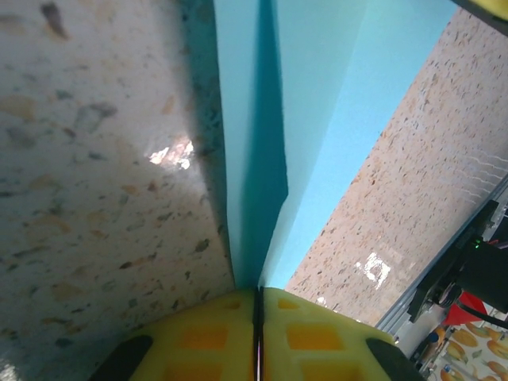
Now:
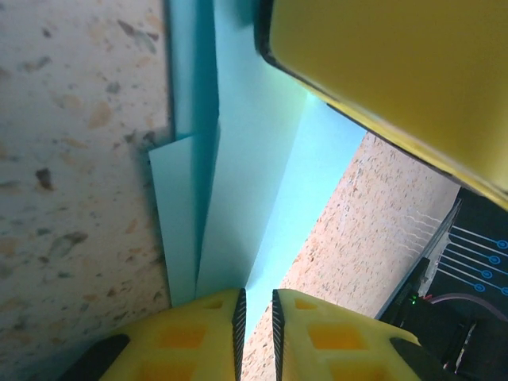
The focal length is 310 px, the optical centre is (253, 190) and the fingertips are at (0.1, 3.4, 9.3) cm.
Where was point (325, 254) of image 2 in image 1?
[388, 178]
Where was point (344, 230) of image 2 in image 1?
[409, 152]
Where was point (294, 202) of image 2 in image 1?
[356, 106]
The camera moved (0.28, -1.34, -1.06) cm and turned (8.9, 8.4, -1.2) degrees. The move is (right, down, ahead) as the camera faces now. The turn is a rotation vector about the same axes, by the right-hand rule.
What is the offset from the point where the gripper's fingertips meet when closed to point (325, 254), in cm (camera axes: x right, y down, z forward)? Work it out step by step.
Match in image 1: (388, 178)
Lens distortion: small
With the camera's turn undone = (388, 178) rotated by (-8.9, -8.4, 1.2) degrees = (337, 228)
Parallax in y = 228 − 254 = -26 px
Pixels from centre = 228 − 190 = 38 px
Depth = (focal length × move down − pixels from centre × move ahead) / parallax = (310 × (-1.34) − 38 × (-1.06)) / (-26) = (-415.4 − (-40.28)) / (-26) = -375.12 / (-26) = 14.4 cm
Right of the camera = (x − centre x) × depth / focal length = (325 − 253) × 14.4 / 310 = 3.3 cm
Down from the camera = (y − centre y) × depth / focal length = (254 − 190) × 14.4 / 310 = 3.0 cm
From the fingertips = (right, down, depth) − fingertips = (3.3, 3.0, 14.4) − (0.1, 3.4, 9.3) = (3.2, -0.4, 5.1) cm
Between the fingers? no
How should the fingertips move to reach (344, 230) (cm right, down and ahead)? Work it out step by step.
Match in image 1: (409, 152)
Lens distortion: small
With the camera's turn undone = (409, 152) rotated by (-8.9, -8.4, 1.2) degrees = (355, 204)
Parallax in y = 204 − 230 = -26 px
Pixels from centre = 204 − 190 = 14 px
Depth = (focal length × move down − pixels from centre × move ahead) / parallax = (310 × (-1.34) − 14 × (-1.06)) / (-26) = (-415.4 − (-14.84)) / (-26) = -400.56 / (-26) = 15.4 cm
Right of the camera = (x − centre x) × depth / focal length = (344 − 253) × 15.4 / 310 = 4.5 cm
Down from the camera = (y − centre y) × depth / focal length = (230 − 190) × 15.4 / 310 = 2.0 cm
From the fingertips = (right, down, depth) − fingertips = (4.5, 2.0, 15.4) − (0.1, 3.4, 9.3) = (4.4, -1.4, 6.1) cm
Between the fingers? no
